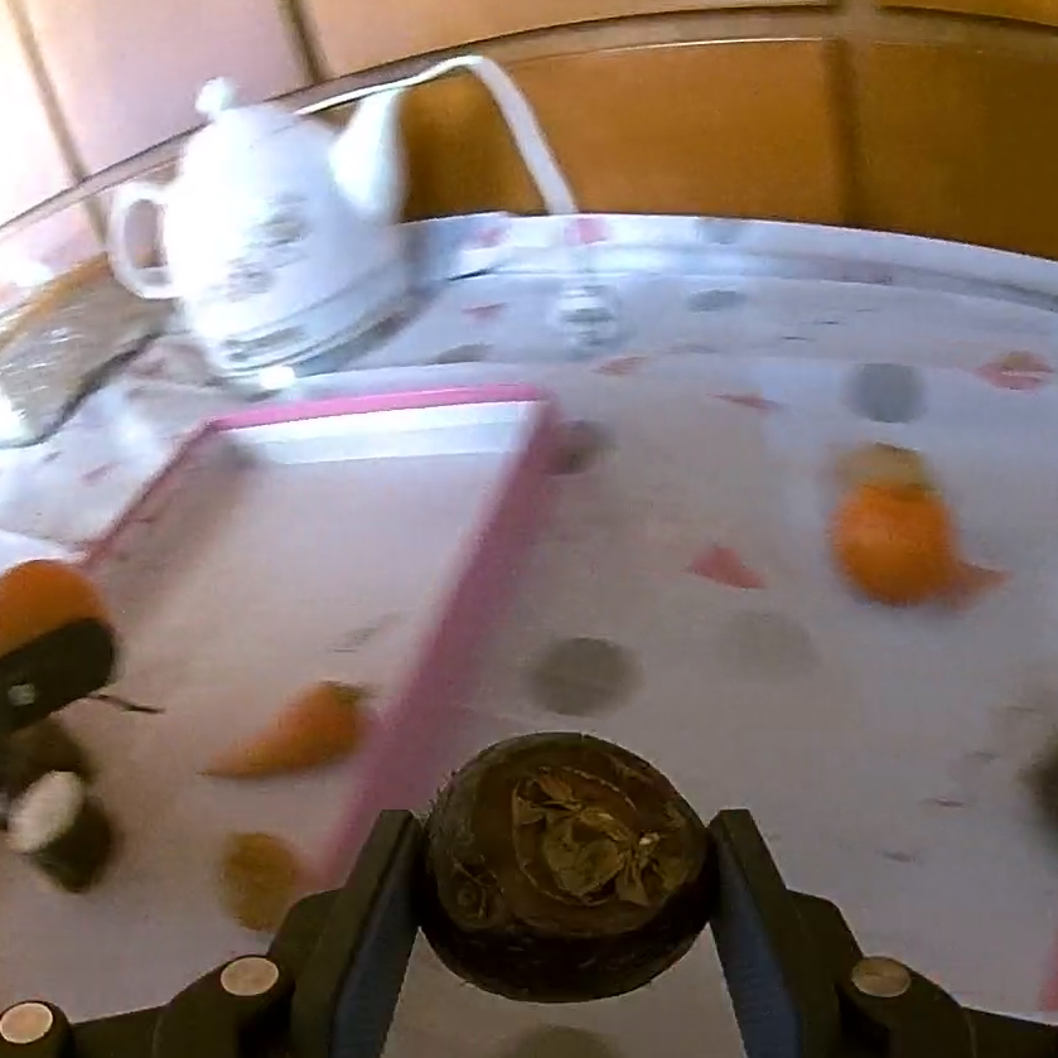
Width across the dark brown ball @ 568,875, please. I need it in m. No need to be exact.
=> About 0.04 m, judging by the image.
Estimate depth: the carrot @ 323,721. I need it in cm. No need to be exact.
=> 22 cm or so.
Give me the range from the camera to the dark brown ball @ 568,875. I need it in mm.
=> Depth: 103 mm.
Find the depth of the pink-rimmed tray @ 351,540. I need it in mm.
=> The depth is 299 mm.
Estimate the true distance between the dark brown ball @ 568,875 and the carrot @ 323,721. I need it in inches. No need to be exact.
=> Somewhere around 5 in.
